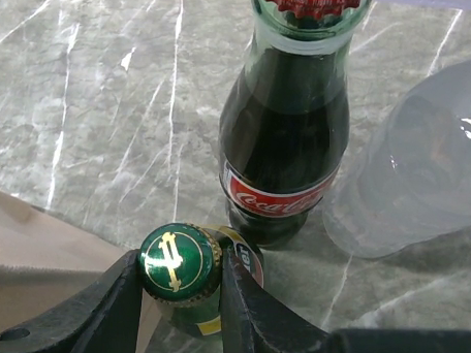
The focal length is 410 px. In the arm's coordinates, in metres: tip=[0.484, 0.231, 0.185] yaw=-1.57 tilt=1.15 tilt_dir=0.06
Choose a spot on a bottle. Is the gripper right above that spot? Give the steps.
Bottle: pixel (436, 172)
Going straight down, the gripper lands at: (180, 261)
Offset right in the picture ≈ 0.098 m
Offset up in the picture ≈ 0.035 m
Picture right, in the arm's axes = (cos(yaw), sin(yaw)) = (cos(-1.57), sin(-1.57)) = (0.001, -1.000)
Picture up, in the arm's axes = (-sin(yaw), cos(yaw)) = (1.000, 0.001)
Move = offset right × picture right + offset up × picture up = 0.098 × (0.001, -1.000) + 0.035 × (1.000, 0.001) = (0.035, -0.098) m
New position = tip + move = (0.484, 0.231) + (0.035, -0.098) = (0.519, 0.133) m
Distance to move = √(0.035² + (-0.098)²) = 0.104 m
Lined up (within 0.02 m)? 0.104 ≥ 0.02, so no
